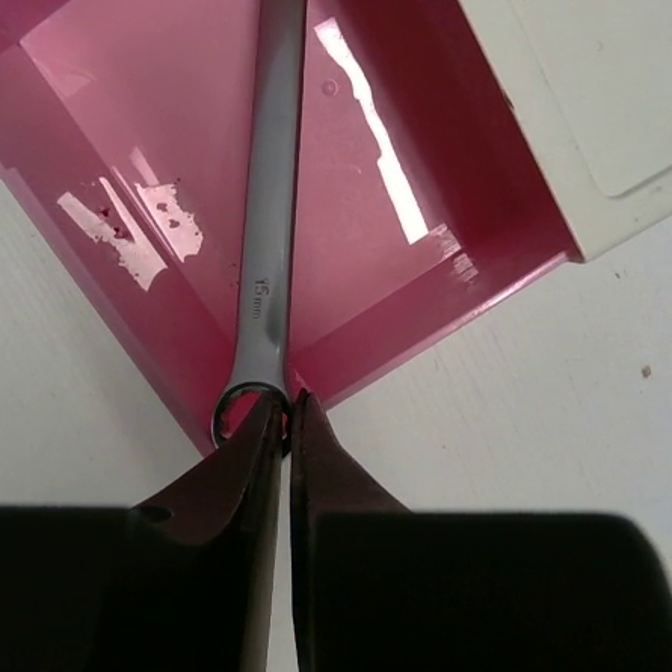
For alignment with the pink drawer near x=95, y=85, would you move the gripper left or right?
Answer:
Going by the photo, left.
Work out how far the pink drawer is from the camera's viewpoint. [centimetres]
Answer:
Approximately 21.6 cm.
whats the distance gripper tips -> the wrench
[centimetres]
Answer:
That's about 6.3 cm.
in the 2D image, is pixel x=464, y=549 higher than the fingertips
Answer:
No.
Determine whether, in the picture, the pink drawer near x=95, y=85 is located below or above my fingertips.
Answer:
In the picture, the pink drawer near x=95, y=85 is above the fingertips.
